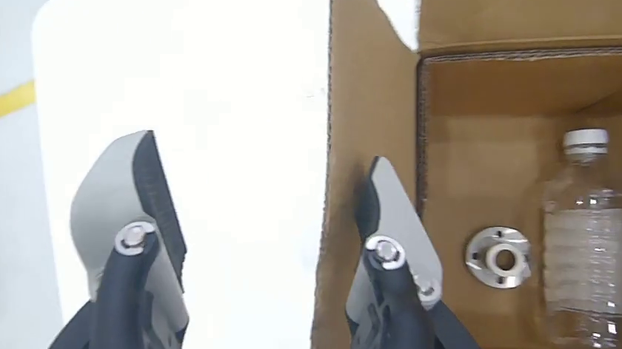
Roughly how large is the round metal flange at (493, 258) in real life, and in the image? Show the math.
True size ≈ 5.4 cm
Endpoints: (464, 258), (530, 258)
Apparent size = 530 - 464 = 66 px
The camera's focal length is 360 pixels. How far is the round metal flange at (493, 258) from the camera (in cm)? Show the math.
Distance = focal length × true size / apparent size = 360 × 5.4 / 66 = 29.5 cm
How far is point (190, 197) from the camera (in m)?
0.421
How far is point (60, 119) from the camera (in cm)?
50.7
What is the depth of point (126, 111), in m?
0.468
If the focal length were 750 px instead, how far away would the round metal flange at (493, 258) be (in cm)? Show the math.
Distance = focal length × true size / apparent size = 750 × 5.4 / 66 = 61.4 cm
